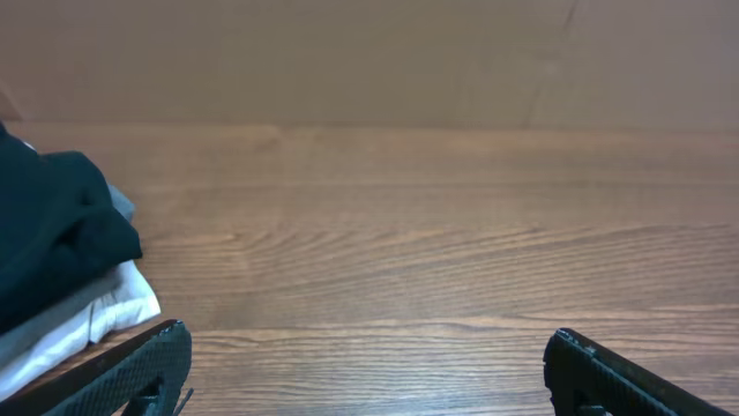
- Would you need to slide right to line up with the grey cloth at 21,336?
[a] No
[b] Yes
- a
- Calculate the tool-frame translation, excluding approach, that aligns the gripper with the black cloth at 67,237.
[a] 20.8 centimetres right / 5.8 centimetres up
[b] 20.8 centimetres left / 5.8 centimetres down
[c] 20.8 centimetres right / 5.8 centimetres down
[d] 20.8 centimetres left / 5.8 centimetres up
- b
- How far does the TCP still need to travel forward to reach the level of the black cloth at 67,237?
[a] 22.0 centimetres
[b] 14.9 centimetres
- b
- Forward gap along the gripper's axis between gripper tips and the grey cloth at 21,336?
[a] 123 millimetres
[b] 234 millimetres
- a
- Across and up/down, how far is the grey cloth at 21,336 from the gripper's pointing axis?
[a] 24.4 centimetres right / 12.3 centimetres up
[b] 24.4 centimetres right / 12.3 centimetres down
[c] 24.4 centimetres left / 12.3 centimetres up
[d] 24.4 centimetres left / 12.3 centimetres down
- d
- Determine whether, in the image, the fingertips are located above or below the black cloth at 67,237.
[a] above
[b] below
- b
